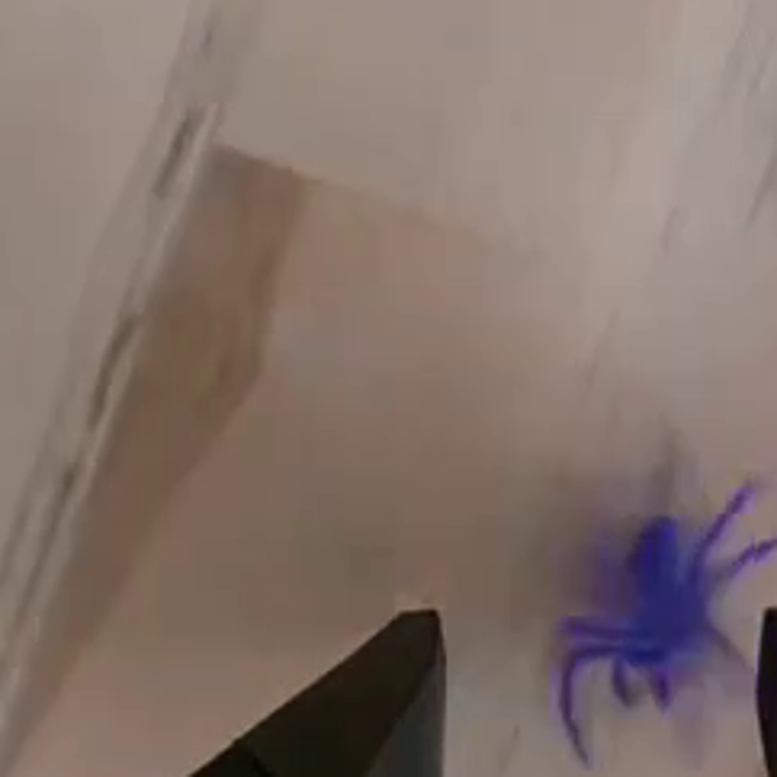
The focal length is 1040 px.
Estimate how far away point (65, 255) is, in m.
0.116
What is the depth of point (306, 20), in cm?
11.5
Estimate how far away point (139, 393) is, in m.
0.116
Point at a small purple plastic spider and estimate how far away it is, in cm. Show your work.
Position in the image: (650, 634)
Opposite edges: (556, 683), (761, 540)
Span in pixels = sqrt((761 - 556)^2 + (683 - 540)^2) = 250 px
True span: about 2.8 cm
Depth = focal length * true span / span in pixels = 1040 * 2.8 / 250 = 11.6 cm
